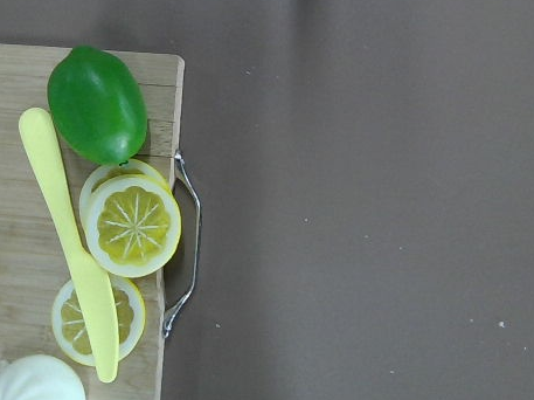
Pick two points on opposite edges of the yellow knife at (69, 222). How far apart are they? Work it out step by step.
Physical size ≈ 16.8 cm
Edge pixels: (33, 109), (117, 370)
Size in pixels = √((117 - 33)² + (370 - 109)²) = 274 px
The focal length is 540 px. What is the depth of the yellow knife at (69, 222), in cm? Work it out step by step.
Distance = focal length · physical size / size in pixels = 540 · 16.8 / 274 = 33.1 cm
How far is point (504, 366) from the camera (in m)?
0.332
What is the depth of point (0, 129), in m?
0.348
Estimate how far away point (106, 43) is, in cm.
35.9
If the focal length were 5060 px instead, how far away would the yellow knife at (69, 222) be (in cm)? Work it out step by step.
Distance = focal length · physical size / size in pixels = 5060 · 16.8 / 274 = 310.2 cm
